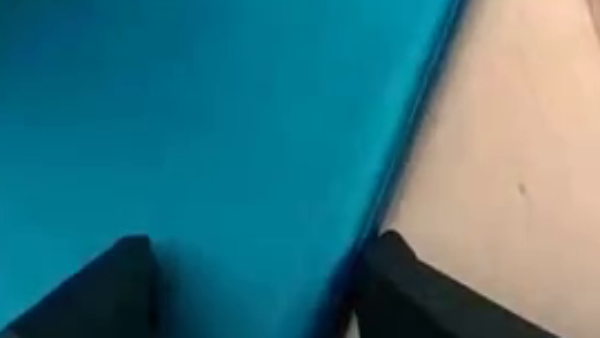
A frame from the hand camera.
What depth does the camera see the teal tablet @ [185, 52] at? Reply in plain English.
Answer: The teal tablet @ [185, 52] lies at roughly 11.5 cm from the camera.
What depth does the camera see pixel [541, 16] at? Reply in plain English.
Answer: Pixel [541, 16] lies at roughly 11.0 cm from the camera.
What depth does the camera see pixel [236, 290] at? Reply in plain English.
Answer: Pixel [236, 290] lies at roughly 9.9 cm from the camera.
